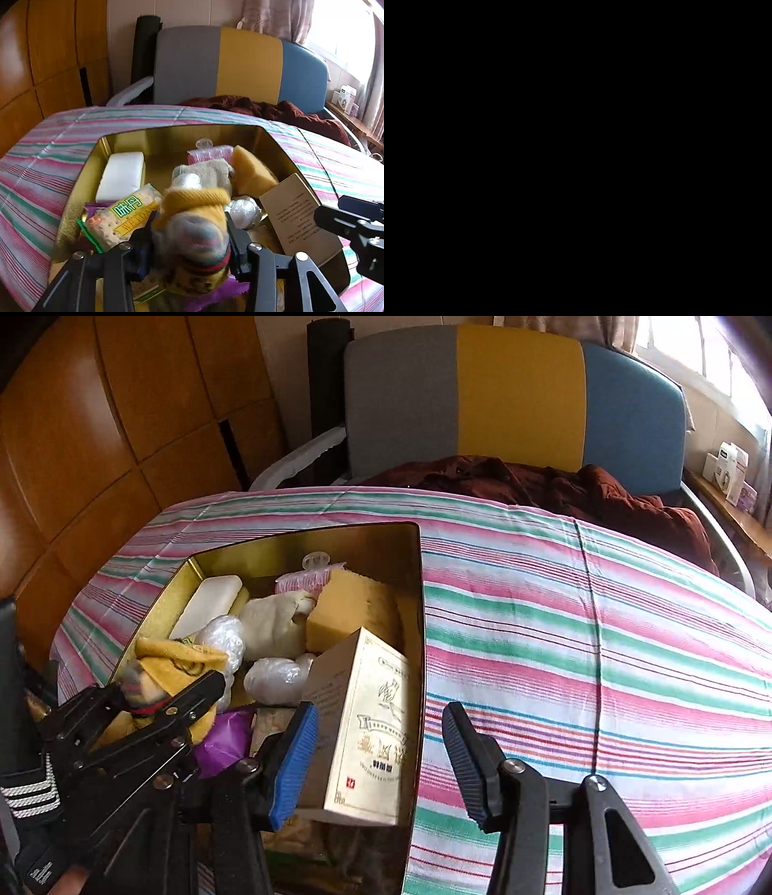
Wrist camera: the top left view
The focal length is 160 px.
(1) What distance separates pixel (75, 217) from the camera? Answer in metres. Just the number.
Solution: 0.134
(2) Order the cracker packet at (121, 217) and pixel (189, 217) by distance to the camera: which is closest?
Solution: pixel (189, 217)
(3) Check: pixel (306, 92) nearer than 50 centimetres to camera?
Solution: Nope
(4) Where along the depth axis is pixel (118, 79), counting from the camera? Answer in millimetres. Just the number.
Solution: 1178
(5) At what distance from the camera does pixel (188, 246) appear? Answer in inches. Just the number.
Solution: 2.6
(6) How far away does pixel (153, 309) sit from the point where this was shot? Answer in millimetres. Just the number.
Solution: 94
